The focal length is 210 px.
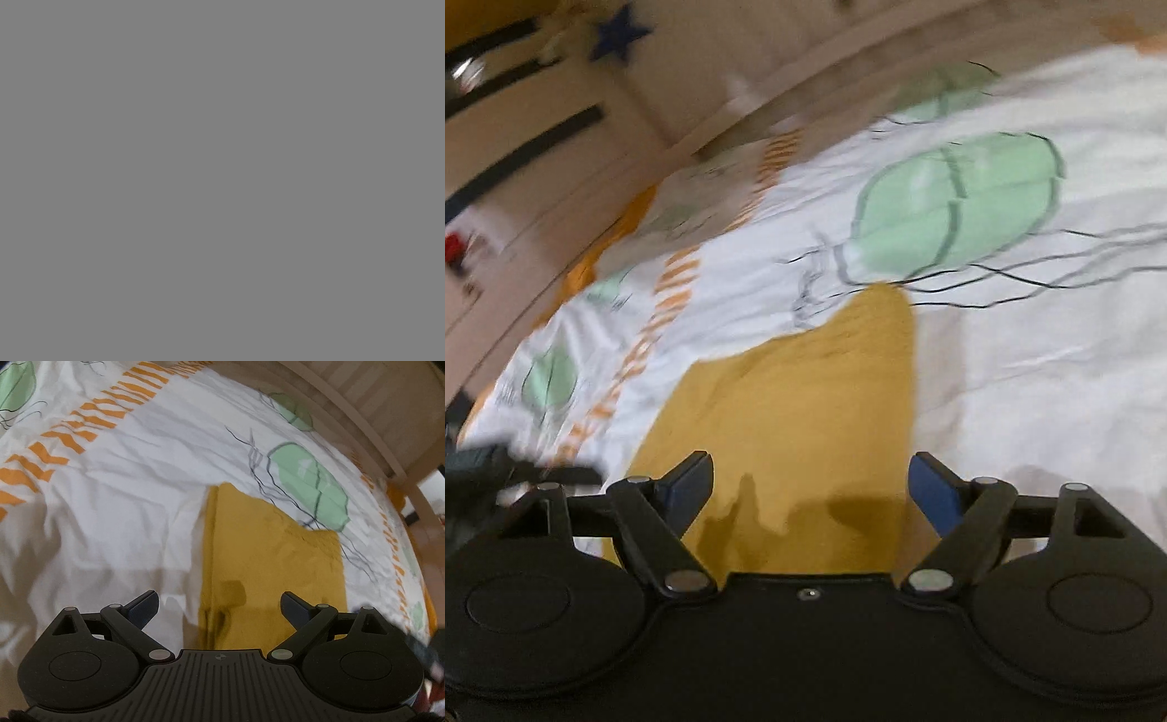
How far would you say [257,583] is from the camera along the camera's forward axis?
205 mm

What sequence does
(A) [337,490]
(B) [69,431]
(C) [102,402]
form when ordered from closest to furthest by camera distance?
(B) [69,431], (C) [102,402], (A) [337,490]

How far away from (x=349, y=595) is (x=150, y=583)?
30.8 cm

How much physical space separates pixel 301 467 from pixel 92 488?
40.9 cm

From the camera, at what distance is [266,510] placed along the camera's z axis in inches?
10.88

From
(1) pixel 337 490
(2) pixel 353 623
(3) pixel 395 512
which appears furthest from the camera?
(3) pixel 395 512

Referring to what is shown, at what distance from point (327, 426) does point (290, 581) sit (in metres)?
0.938

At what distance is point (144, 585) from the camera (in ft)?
0.527

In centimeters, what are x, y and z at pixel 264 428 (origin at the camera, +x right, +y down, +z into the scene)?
(9.8, -25.7, 39.3)

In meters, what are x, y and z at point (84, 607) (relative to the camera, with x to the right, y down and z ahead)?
(-0.102, 0.046, 0.128)

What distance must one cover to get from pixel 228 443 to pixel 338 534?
0.902ft

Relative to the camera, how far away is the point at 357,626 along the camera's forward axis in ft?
0.228

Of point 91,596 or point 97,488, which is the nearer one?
point 91,596

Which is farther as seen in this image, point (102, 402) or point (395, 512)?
point (395, 512)

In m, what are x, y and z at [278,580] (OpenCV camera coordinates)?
(0.064, 0.038, 0.220)

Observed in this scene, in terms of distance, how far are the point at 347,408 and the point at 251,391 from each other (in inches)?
24.19

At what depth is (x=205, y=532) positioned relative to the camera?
0.696ft

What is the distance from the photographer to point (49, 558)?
0.125 m

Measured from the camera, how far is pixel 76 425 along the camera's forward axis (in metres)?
0.199

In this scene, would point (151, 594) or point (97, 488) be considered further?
point (97, 488)

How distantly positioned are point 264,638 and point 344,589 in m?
0.176

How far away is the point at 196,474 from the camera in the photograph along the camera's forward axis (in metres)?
0.251

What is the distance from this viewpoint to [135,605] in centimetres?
10.6
